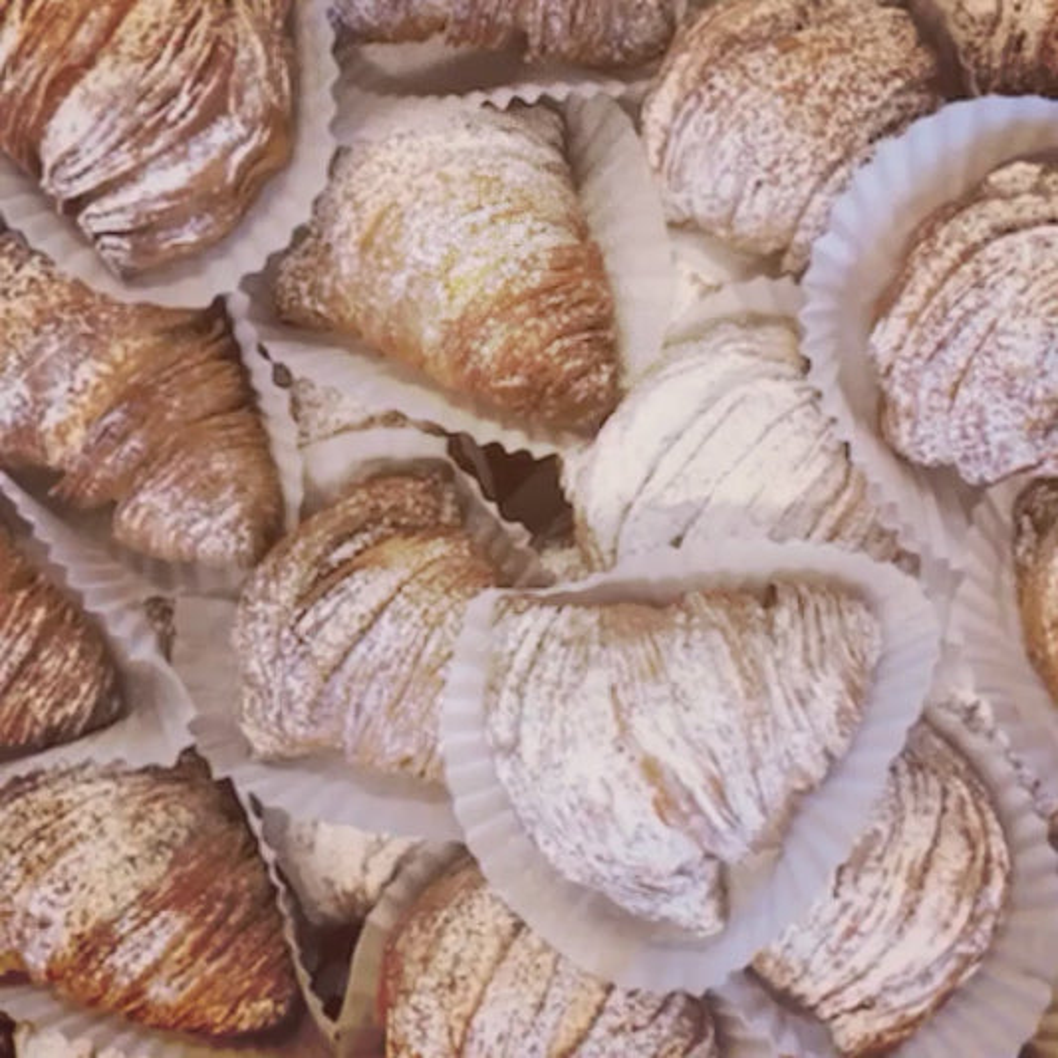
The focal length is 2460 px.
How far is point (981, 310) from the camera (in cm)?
52.8
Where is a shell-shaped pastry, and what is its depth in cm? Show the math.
Position in the image: (671, 733)
Edge pixels: (509, 796), (878, 654)
Size in the image = √((878 − 509)² + (796 − 654)²) = 395 px
Real size ≈ 8.4 cm
Distance from the camera = focal length × real size ÷ size in the image = 2460 × 8.4 ÷ 395 = 52.3 cm
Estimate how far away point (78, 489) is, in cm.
57.7
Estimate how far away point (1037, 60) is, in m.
0.550
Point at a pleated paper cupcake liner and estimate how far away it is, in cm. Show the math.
Position in the image: (810, 818)
Edge pixels: (509, 902), (925, 600)
Size in the image = √((925 − 509)² + (902 − 600)²) = 514 px
Real size ≈ 11.2 cm
Distance from the camera = focal length × real size ÷ size in the image = 2460 × 11.2 ÷ 514 = 53.6 cm
